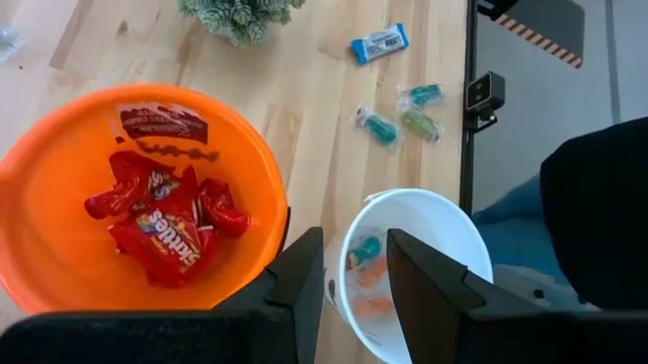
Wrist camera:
Input: Left/right offset of the orange bowl near (61,143) with respect to the end effector?
Output: Left: 181mm.
Input: Left/right offset of the red packet near (167,238) with respect to the end effector?
Output: Left: 145mm.
Input: Distance the end effector must still advance to draw level with the orange bowl near (61,143)?
Output: 107mm.
